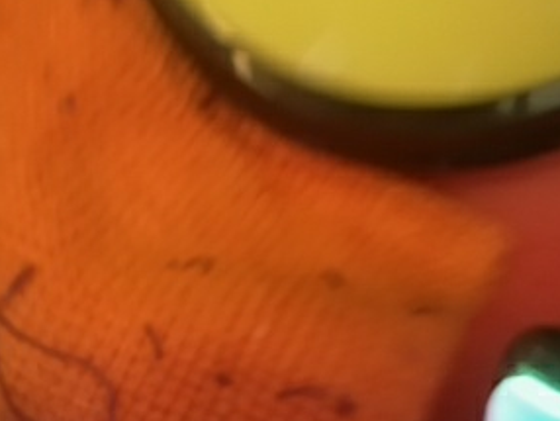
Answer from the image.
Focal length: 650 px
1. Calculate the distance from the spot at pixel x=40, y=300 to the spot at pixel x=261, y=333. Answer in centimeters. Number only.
2.7
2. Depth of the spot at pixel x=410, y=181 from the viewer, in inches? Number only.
3.8
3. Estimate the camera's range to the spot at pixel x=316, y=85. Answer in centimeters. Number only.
7.0
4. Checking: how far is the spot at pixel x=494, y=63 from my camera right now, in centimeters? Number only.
6.5
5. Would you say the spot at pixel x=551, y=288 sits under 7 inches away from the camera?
Yes.
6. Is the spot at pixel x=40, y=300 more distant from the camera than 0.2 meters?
No.
